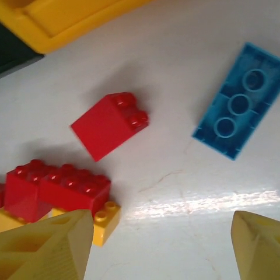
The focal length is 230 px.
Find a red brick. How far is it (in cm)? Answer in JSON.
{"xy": [109, 124], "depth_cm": 15.1}
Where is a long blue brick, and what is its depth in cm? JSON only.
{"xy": [243, 101], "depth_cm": 13.8}
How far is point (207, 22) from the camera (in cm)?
15.0
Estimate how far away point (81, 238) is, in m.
0.08
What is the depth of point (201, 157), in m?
0.17
